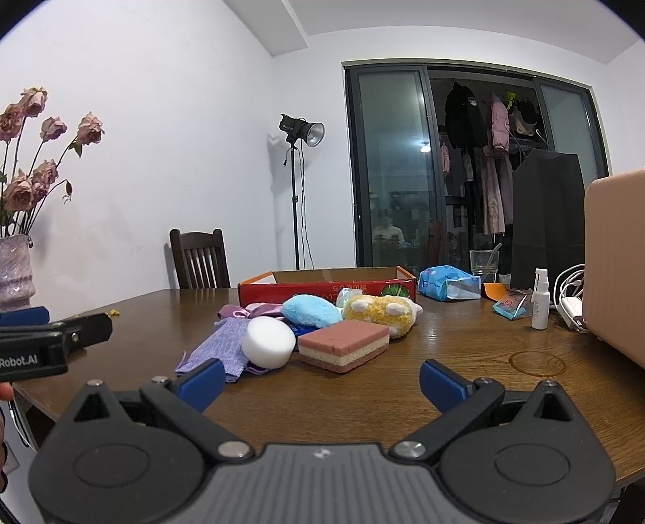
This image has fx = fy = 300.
The distance separating the open red cardboard box near (327, 284) and the pink layered sponge near (345, 345) is roughly 204mm.
Measured from the camera, the tissue pack near (448, 284) is 609mm away.
The white round sponge near (268, 341) lies at a distance from pixel (276, 169) of about 2066mm.
The yellow plush near (381, 310) lies at roughly 410mm from the camera.
Measured point to point, the tissue pack near (448, 284) and the blue plush near (311, 310) are 359mm apart.
